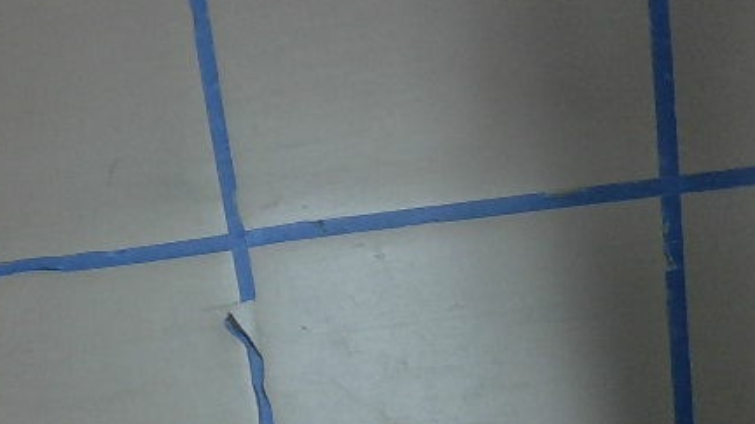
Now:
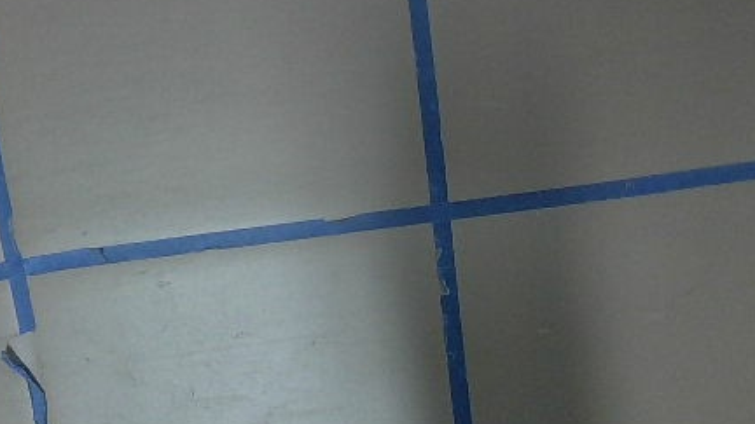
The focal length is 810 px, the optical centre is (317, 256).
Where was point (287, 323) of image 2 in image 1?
[503, 297]
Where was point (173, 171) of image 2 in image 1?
[393, 146]
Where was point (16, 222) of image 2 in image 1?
[239, 195]
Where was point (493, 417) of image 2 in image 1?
[715, 396]
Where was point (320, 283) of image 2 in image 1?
[538, 257]
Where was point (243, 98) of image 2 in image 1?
[466, 72]
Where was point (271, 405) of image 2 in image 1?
[484, 377]
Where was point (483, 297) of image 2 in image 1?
[710, 274]
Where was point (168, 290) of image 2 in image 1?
[384, 262]
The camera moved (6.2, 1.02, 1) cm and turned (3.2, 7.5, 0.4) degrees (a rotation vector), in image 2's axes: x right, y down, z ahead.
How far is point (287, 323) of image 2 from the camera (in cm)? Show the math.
Same point in image 1: (503, 297)
Lens distortion: small
Corrected for the turn = (503, 297) rotated by (-3.2, -7.5, -0.4) degrees = (395, 340)
Disparity in x = 395 - 287 = 108 px
Pixels from centre = 395 - 317 = 78 px
Depth = (focal length · move right - pixels from centre · move ahead) / disparity = (810 · 6.2 - 78 · 1) / 108 = (5022 - 78) / 108 = 4944 / 108 = 45.8 cm
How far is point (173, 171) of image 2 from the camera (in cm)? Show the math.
Same point in image 1: (393, 146)
Lens distortion: small
Corrected for the turn = (393, 146) rotated by (-3.2, -7.5, -0.4) degrees = (286, 192)
Disparity in x = 286 - 173 = 113 px
Pixels from centre = 286 - 317 = -31 px
Depth = (focal length · move right - pixels from centre · move ahead) / disparity = (810 · 6.2 - (-31) · 1) / 113 = (5022 - (-31)) / 113 = 5053 / 113 = 44.7 cm
